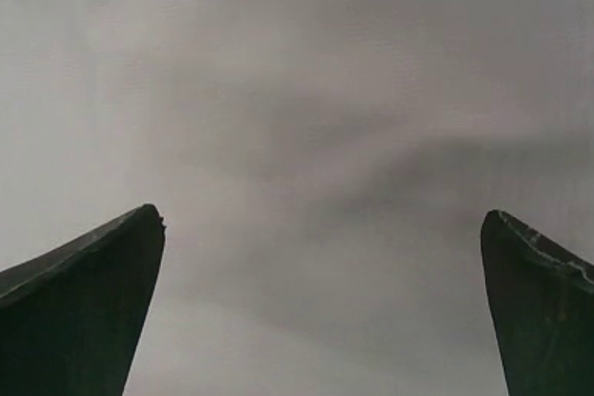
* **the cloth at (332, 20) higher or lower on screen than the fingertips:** higher
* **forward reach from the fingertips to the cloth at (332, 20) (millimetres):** 70
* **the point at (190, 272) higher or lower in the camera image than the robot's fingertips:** lower
